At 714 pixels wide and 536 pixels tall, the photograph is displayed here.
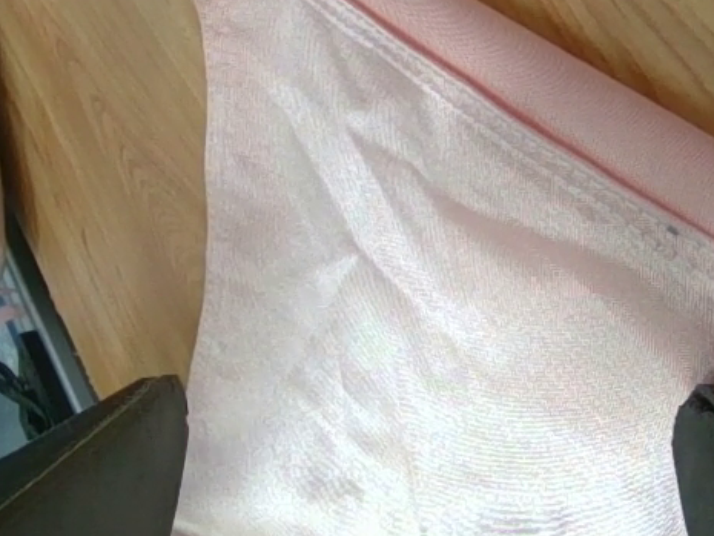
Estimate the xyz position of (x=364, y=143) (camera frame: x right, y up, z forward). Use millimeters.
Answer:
(2, 25, 203)

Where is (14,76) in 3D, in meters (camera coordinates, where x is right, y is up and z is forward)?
(-0.166, 0.094, 0.499)

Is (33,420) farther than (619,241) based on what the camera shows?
Yes

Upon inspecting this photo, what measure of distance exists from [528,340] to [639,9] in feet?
0.201

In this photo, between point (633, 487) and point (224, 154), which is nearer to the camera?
point (633, 487)

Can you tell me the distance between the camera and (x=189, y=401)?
31.5cm

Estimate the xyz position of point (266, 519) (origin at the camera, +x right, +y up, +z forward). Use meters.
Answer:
(-0.025, -0.072, 0.286)

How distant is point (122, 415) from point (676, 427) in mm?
83

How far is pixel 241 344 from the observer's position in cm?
27.7

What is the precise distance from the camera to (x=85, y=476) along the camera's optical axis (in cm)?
11.0

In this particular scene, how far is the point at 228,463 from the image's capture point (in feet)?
0.981

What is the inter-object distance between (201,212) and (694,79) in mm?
205

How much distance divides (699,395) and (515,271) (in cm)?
4.8

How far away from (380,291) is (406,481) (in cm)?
4.4

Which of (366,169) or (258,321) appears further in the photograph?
(258,321)

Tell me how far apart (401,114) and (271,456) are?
0.405 feet

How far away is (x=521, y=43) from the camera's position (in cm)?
16.1

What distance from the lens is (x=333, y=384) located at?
241 millimetres

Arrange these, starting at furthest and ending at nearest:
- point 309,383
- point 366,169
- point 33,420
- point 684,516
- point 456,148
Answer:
point 33,420 > point 309,383 > point 366,169 > point 456,148 > point 684,516

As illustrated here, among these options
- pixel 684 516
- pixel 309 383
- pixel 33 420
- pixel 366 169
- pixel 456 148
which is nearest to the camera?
pixel 684 516

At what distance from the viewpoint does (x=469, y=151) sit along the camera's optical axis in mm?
175

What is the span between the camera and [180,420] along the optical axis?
0.150m

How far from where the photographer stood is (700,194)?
0.135 meters
